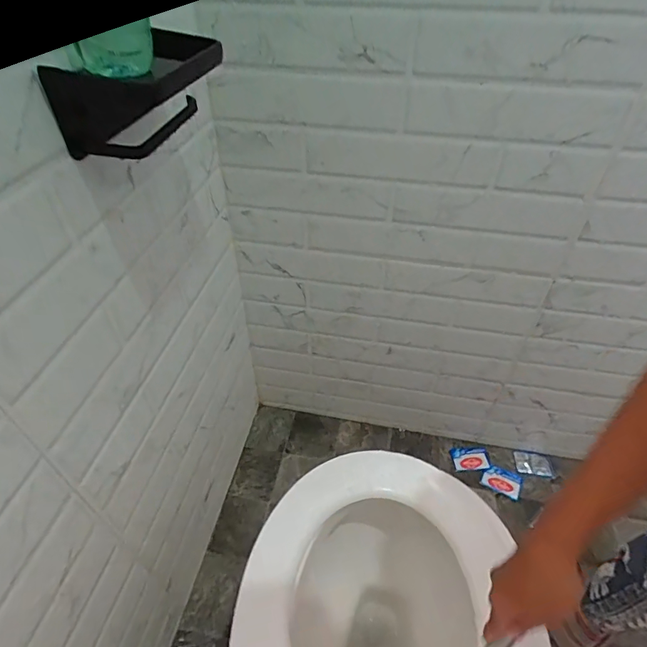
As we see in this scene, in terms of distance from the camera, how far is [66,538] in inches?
18.33

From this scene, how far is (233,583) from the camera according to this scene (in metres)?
0.861

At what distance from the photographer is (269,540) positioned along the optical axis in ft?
1.835

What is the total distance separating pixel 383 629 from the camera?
73.5cm

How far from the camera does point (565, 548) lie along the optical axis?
350 millimetres

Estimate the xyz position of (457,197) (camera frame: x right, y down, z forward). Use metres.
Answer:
(0.215, -0.202, 0.679)

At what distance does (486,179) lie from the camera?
2.129 ft

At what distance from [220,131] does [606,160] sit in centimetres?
56.3

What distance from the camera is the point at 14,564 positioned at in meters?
0.396

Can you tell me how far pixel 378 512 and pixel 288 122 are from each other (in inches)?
25.27

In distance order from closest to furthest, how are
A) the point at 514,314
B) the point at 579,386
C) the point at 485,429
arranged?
the point at 514,314 < the point at 579,386 < the point at 485,429

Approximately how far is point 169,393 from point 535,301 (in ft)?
2.161

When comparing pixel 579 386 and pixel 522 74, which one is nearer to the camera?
pixel 522 74

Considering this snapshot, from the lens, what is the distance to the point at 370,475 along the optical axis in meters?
0.641

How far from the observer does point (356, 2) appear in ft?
1.795

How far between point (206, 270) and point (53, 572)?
0.454 metres

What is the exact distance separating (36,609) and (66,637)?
0.252 feet

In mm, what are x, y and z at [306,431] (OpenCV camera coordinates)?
(-43, 283, 1113)

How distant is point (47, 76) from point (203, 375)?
1.731 feet

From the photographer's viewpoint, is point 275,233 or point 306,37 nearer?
point 306,37

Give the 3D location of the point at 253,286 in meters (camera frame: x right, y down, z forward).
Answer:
(-0.146, -0.077, 0.880)

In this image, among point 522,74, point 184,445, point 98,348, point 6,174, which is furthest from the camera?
point 184,445
